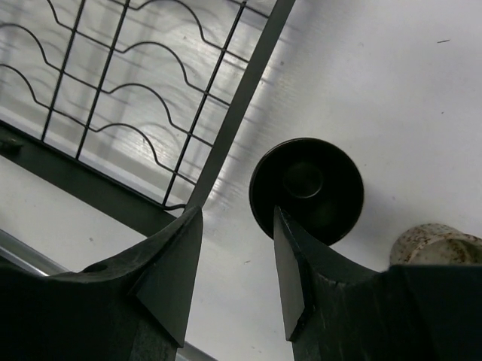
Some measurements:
Toward the black mug, the dish rack @ (234, 113) must move in the image in this vertical direction: down.
Decreasing the gripper's distance from the black mug requires a lateral move to the right.
